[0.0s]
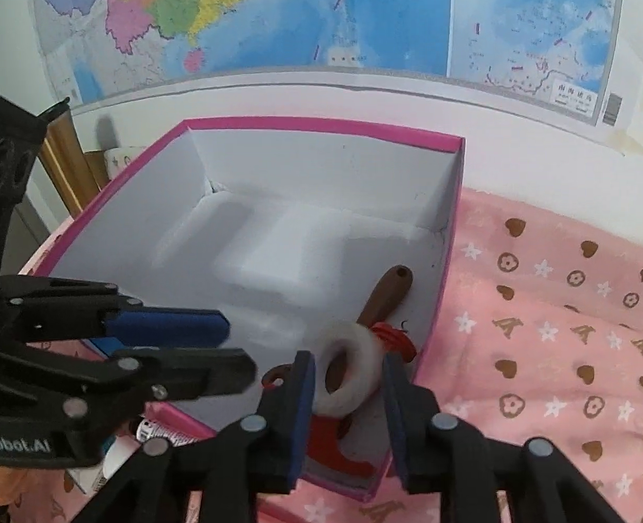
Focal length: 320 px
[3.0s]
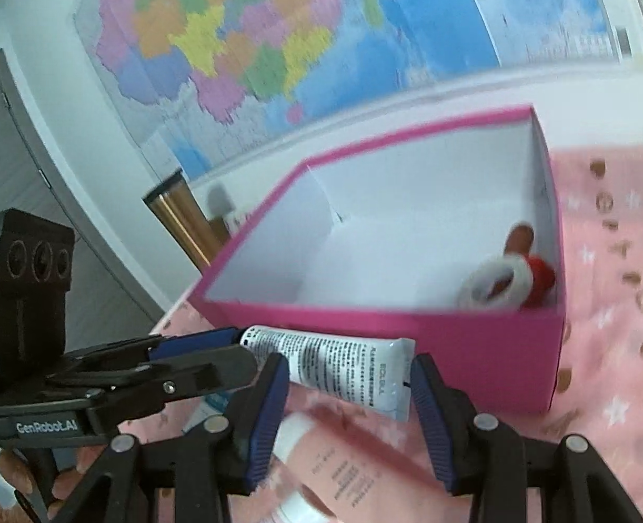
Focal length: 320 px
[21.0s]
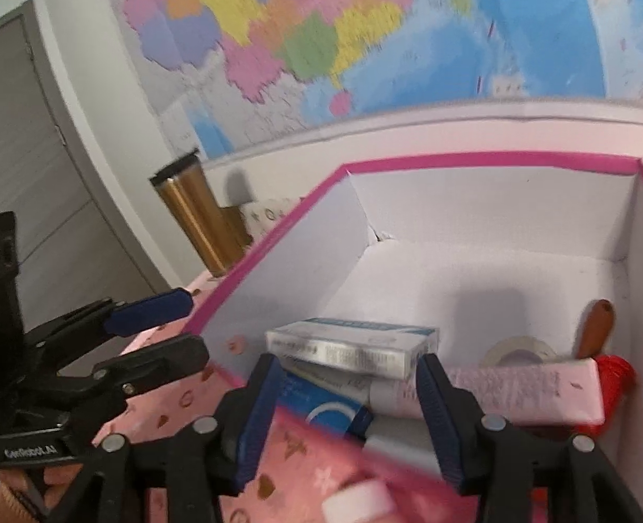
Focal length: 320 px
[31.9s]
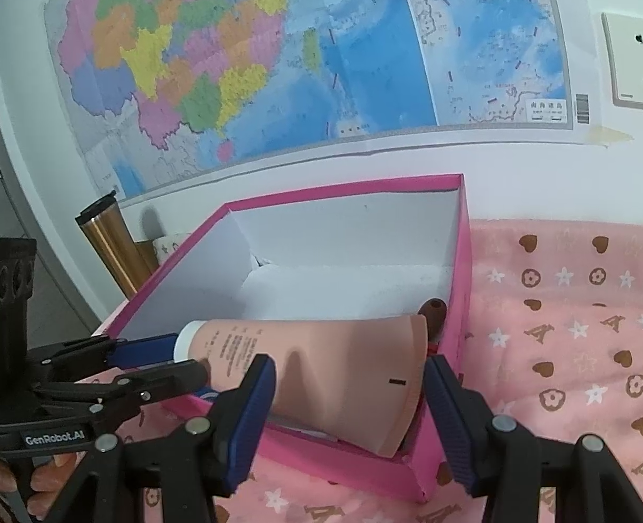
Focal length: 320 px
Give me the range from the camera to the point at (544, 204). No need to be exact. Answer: 261 millimetres
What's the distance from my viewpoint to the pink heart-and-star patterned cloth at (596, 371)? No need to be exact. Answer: 173 millimetres
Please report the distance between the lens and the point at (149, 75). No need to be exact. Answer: 380 millimetres
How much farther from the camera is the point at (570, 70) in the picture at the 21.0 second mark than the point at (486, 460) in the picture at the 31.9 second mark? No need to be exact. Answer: 105 millimetres
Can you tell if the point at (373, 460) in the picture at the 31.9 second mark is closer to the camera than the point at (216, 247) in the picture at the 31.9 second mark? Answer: yes
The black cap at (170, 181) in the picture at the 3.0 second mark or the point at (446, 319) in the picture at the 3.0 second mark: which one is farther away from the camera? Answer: the black cap at (170, 181) in the picture at the 3.0 second mark
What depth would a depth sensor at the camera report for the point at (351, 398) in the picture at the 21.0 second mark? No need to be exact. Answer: 207 millimetres
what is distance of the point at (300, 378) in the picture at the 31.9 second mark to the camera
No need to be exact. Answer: 129 millimetres
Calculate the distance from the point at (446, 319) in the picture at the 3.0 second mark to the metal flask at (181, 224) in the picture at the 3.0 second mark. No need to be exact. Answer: 497 millimetres
